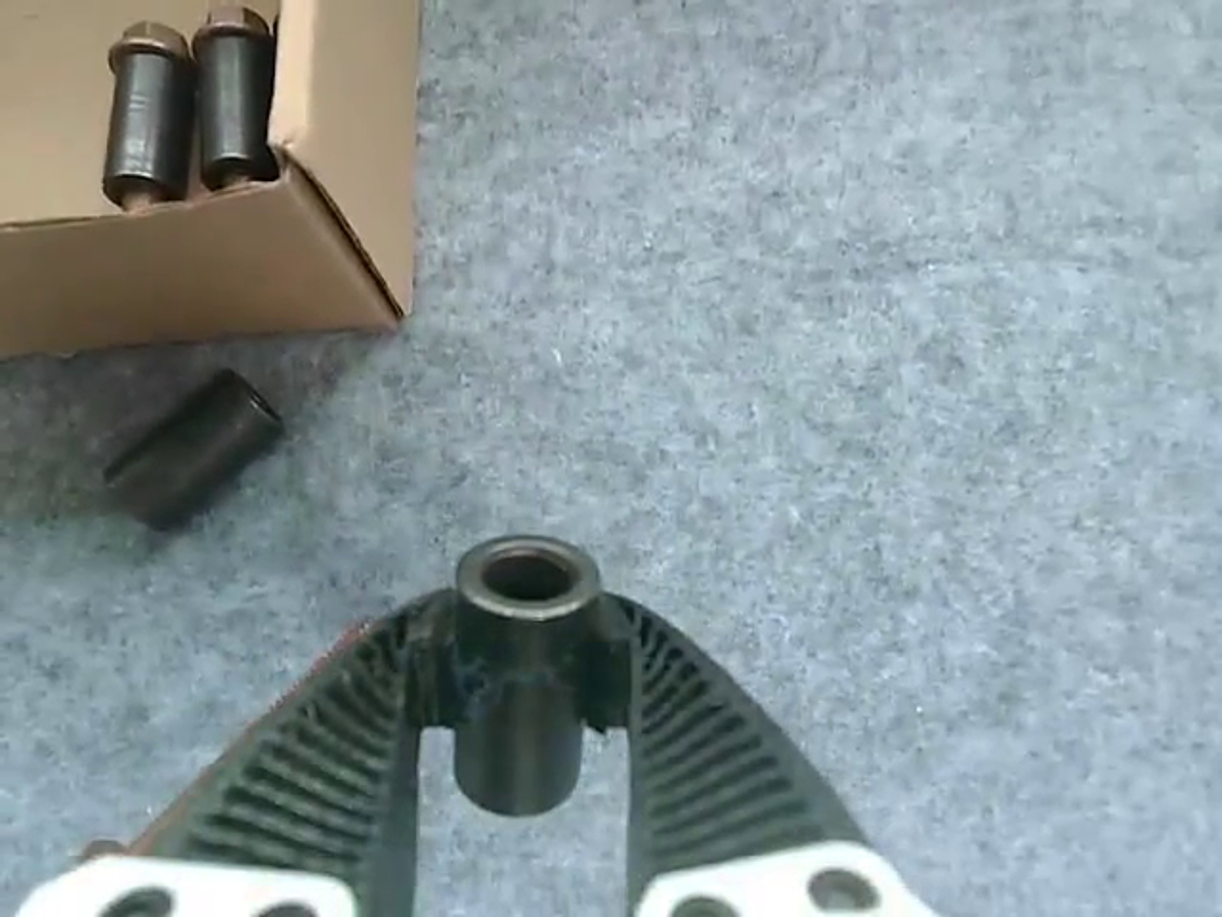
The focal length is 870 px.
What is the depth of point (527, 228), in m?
0.203
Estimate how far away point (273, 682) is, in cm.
17.6
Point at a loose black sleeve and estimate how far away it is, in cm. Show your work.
Position in the image: (191, 449)
Edges: (126, 512), (262, 395)
Size in pixels = sqrt((262 - 126)**2 + (512 - 395)**2) = 179 px
Actual size ~ 3.6 cm
Depth = focal length * actual size / size in pixels = 870 * 3.6 / 179 = 17.5 cm
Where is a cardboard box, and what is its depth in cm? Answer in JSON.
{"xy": [191, 258], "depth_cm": 15.6}
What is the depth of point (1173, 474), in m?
0.176
